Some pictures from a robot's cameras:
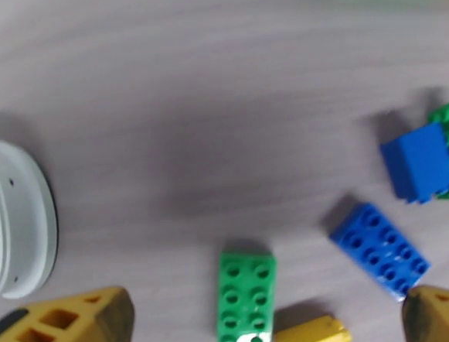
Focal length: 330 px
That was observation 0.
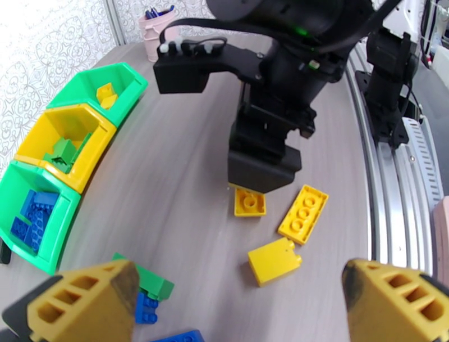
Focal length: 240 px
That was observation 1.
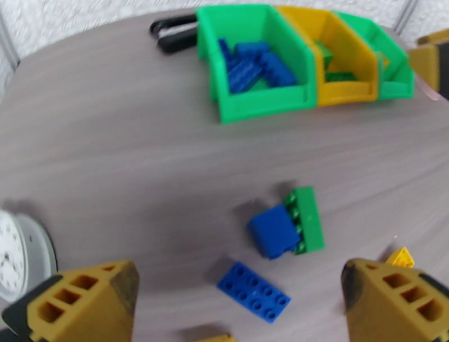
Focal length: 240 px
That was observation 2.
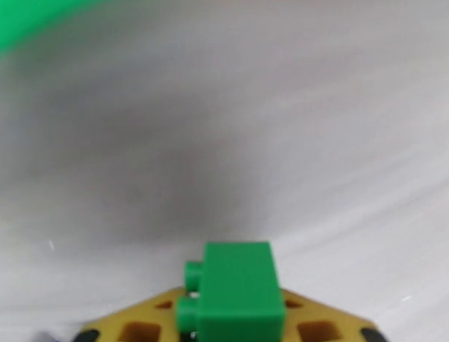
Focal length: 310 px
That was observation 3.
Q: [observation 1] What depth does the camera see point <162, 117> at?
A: Roughly 0.370 meters from the viewpoint.
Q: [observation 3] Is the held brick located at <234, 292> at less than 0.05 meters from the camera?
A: No.
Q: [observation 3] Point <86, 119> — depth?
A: It's 0.120 meters away.
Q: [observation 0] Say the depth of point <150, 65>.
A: About 0.203 meters from the camera.
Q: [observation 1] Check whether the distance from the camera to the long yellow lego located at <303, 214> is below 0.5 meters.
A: Yes.
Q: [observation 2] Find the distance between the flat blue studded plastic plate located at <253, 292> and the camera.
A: Maybe 0.183 meters.
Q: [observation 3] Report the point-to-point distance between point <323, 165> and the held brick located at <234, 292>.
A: They're about 0.082 meters apart.
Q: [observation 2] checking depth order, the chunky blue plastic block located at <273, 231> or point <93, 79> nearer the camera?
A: I'd say the chunky blue plastic block located at <273, 231>.
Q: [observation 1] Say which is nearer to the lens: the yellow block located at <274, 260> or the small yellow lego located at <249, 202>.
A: The yellow block.
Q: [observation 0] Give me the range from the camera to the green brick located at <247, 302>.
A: Looks like 0.172 meters.
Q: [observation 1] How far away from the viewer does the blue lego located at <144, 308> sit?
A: 0.175 meters or so.
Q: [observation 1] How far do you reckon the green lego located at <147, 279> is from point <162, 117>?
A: They're about 0.262 meters apart.
